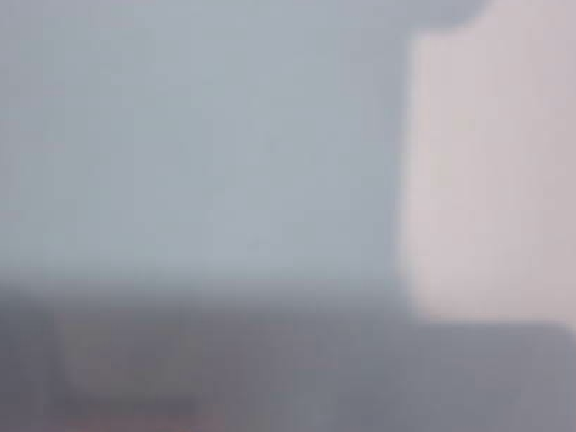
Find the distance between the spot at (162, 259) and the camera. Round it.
9 centimeters, roughly.
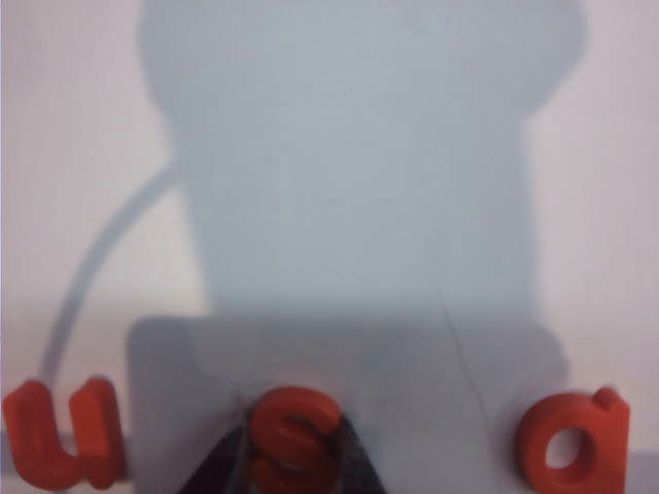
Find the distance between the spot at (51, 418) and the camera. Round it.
10 centimeters, roughly.
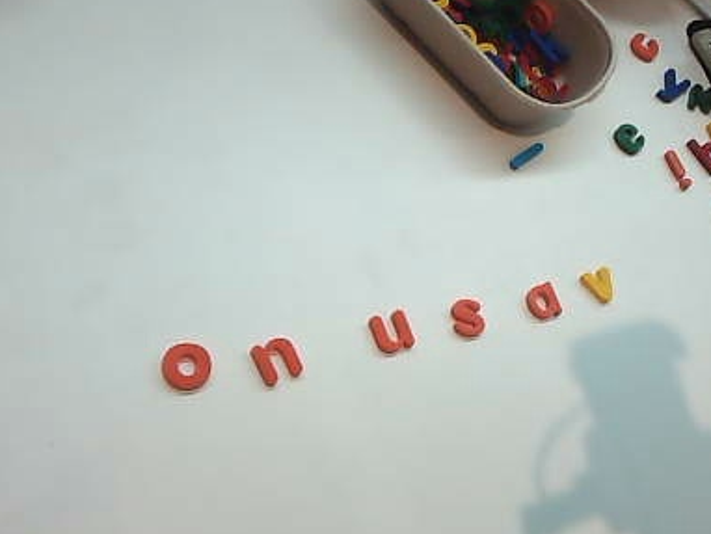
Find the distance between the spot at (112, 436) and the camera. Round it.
43 centimeters, roughly.
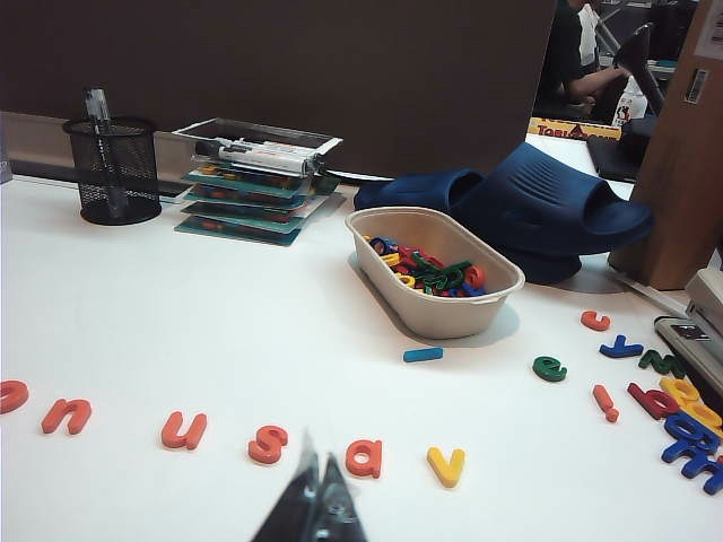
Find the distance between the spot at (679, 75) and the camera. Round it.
48 centimeters, roughly.
